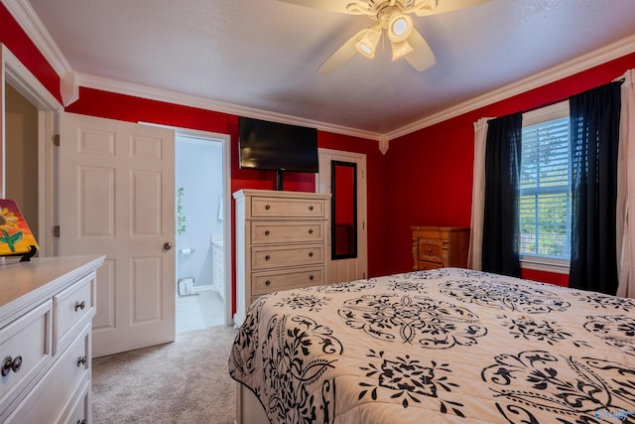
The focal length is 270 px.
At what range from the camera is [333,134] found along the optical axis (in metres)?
3.85

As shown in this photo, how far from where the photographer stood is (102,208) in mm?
2344

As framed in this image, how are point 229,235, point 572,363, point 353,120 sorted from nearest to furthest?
1. point 572,363
2. point 229,235
3. point 353,120

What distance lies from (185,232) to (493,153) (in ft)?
15.3

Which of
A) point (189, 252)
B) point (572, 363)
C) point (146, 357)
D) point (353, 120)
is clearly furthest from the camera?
point (189, 252)

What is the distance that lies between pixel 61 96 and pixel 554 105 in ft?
14.2

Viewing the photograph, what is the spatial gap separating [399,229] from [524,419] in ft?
11.8

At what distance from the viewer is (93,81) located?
2.46 m

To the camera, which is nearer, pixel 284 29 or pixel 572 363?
pixel 572 363

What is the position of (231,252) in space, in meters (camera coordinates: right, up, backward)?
(-0.98, -0.47, -3.08)

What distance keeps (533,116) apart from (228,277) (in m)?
3.51

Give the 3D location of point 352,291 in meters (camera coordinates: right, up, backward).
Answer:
(0.19, -0.44, -1.48)

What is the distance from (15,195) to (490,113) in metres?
4.49

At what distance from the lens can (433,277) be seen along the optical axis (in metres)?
1.80

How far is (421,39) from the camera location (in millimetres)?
1580

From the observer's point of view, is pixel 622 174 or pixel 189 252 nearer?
pixel 622 174

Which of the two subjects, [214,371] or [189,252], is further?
[189,252]

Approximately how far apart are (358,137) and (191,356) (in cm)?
341

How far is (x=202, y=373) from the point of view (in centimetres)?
205

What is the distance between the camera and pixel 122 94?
2.60 meters

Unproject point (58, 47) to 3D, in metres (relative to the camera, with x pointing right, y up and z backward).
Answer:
(-1.95, 1.24, -2.02)

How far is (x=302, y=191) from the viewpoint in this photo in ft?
11.9

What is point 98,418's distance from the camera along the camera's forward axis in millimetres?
1581
